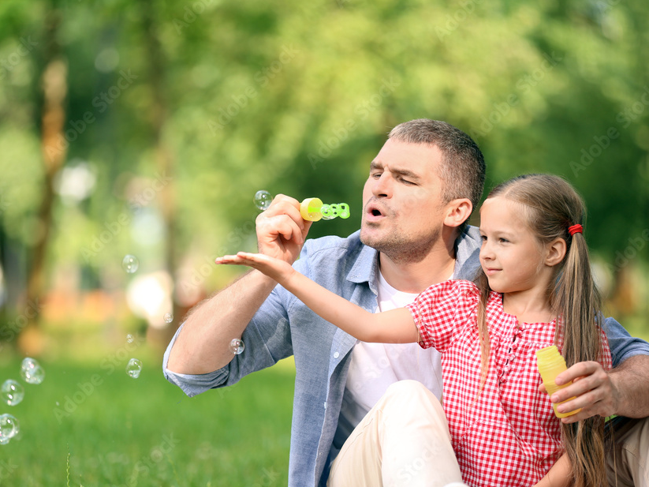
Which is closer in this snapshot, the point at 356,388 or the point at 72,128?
the point at 356,388

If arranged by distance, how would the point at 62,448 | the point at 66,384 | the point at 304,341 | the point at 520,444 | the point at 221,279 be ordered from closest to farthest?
the point at 520,444 → the point at 304,341 → the point at 62,448 → the point at 66,384 → the point at 221,279

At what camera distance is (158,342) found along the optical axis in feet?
40.2

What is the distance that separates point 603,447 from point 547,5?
391 inches

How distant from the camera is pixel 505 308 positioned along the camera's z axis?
2.53m

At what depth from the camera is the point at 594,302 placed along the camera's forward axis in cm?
245

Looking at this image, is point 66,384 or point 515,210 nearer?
point 515,210

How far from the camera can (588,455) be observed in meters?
2.32

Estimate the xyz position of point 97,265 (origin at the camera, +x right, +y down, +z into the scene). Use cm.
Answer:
(-709, 69, 2577)

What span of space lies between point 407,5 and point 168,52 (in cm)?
331

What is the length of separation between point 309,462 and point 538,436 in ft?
2.56

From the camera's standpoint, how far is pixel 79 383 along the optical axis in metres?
8.23

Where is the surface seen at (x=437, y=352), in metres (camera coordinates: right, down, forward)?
(0.38, 0.37, 2.80)

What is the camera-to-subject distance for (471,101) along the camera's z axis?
1174 centimetres

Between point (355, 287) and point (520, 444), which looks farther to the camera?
point (355, 287)

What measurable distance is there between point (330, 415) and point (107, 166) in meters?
13.1

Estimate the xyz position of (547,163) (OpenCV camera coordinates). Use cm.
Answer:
(302, -108, 1138)

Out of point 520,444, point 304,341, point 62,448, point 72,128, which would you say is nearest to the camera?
point 520,444

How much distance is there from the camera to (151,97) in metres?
12.0

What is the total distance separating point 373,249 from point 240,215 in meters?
11.5

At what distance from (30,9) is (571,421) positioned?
26.5ft

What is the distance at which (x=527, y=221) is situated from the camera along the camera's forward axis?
96.5 inches

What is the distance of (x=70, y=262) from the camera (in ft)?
89.5
